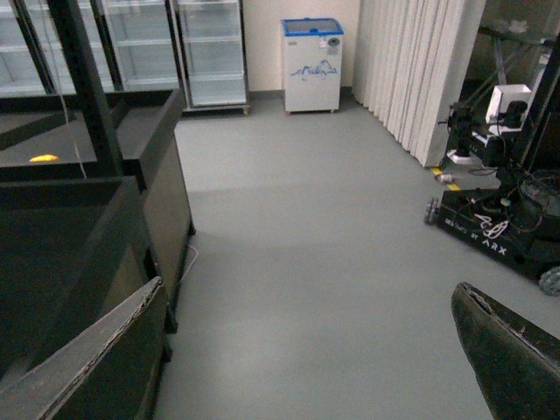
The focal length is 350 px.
The camera is separated from pixel <76, 352> by 6.9 cm.
Of pixel <129, 338> and pixel <55, 22>, the shallower in depth is pixel <129, 338>.
Looking through the camera, pixel <148, 289> is about 9.2 cm away.
The distance from the camera to pixel <39, 376> is 6.4 cm.
The range from the camera to pixel <56, 381> is 6.3 cm.
Relative to the camera, pixel <136, 359> sits at a depth of 8.2 cm.
